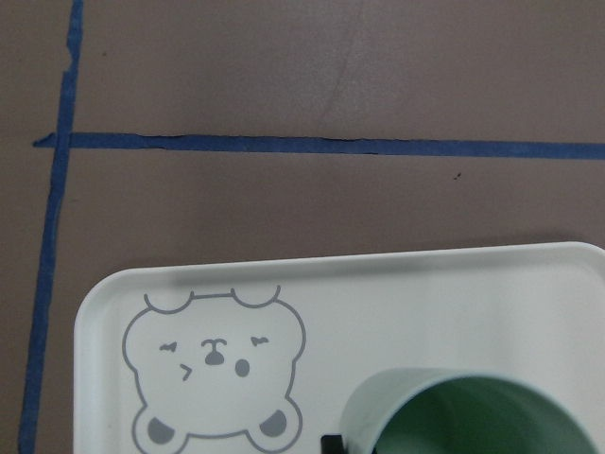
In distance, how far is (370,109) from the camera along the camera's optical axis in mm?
269

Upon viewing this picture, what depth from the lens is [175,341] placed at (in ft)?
0.806

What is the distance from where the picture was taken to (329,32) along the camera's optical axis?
277 mm

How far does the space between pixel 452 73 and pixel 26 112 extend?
10.40 inches

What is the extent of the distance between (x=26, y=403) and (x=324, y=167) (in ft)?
0.706

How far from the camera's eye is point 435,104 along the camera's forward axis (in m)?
0.269

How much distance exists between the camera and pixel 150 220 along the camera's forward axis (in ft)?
0.846

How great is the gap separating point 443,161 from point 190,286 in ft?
0.548

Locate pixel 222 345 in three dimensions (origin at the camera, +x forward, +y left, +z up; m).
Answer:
(0.246, 0.046, -0.067)

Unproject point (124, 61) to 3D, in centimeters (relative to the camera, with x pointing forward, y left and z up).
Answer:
(27.3, 11.2, 10.3)

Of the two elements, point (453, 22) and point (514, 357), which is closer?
point (514, 357)

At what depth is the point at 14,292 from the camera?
9.90 inches

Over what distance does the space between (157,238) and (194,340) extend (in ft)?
0.205

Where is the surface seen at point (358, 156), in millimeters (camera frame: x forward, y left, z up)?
(264, -33, 42)

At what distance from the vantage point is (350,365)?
24.4cm

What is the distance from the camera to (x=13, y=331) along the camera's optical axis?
24.8cm

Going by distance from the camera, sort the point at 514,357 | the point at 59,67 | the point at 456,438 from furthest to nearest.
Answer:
the point at 59,67 > the point at 514,357 > the point at 456,438

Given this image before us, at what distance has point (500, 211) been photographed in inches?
10.20

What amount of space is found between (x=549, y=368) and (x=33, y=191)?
0.316 meters

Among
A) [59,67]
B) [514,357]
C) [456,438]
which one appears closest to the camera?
[456,438]

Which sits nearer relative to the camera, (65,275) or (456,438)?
(456,438)

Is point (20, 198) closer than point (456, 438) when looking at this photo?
No

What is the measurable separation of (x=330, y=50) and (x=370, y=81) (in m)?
0.032
